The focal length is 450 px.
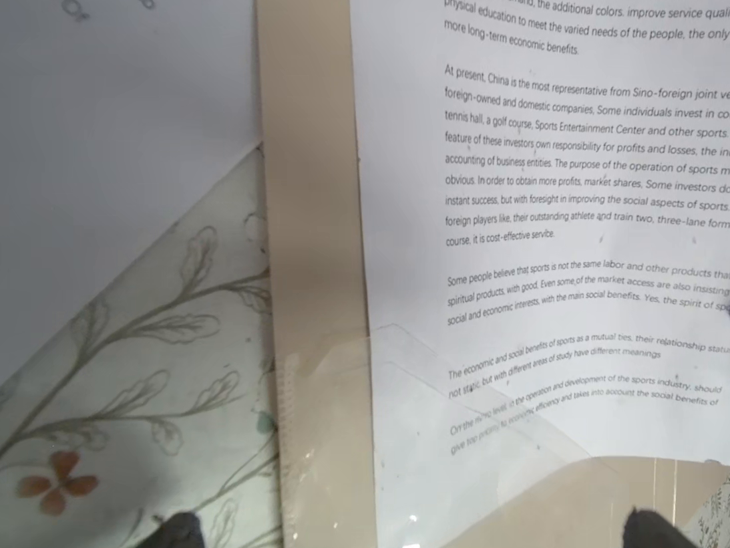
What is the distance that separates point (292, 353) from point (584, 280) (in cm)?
12.7

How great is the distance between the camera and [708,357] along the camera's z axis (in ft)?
0.582

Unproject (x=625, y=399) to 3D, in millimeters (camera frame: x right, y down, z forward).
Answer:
(125, 57, 200)

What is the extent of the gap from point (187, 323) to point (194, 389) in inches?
0.58

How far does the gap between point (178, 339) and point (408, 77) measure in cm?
9.1

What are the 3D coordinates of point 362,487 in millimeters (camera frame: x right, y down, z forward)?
(0, 61, 137)

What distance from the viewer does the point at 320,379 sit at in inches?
4.99

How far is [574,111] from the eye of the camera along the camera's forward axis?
163 millimetres

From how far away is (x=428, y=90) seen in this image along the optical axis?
137mm

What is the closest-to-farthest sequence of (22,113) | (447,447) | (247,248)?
(22,113)
(247,248)
(447,447)

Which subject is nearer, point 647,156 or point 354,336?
point 354,336

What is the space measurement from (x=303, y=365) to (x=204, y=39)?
3.03 inches

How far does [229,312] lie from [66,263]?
3.3 centimetres

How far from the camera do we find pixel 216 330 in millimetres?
113

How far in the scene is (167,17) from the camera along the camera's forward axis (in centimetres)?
10.3

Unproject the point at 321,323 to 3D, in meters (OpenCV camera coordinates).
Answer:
(-0.012, 0.013, 0.126)

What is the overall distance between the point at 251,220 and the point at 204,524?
71 millimetres

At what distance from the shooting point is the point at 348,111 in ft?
0.409

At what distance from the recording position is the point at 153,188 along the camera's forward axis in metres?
0.104

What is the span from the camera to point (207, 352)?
0.112 metres

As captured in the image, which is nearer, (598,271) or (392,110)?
(392,110)

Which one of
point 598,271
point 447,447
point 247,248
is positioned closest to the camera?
point 247,248

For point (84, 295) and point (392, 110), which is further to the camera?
point (392, 110)
